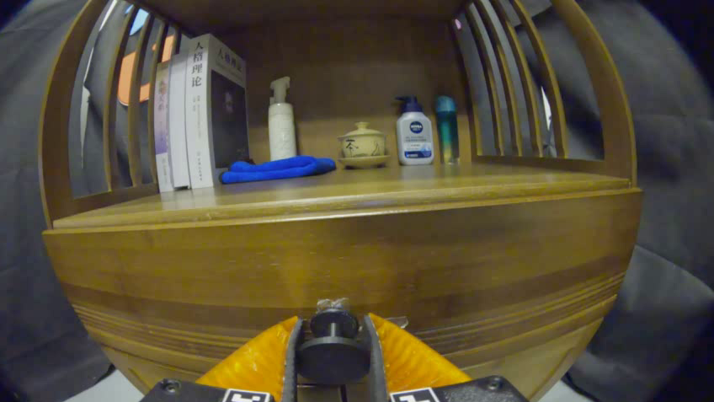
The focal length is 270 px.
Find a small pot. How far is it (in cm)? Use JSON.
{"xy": [365, 140], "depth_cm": 39.5}
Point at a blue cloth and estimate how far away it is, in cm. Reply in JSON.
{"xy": [301, 165], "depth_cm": 34.4}
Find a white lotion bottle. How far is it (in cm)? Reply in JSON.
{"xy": [279, 119], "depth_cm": 42.0}
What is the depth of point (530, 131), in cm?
26.5
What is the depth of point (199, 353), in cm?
15.1
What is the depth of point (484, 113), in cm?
38.7
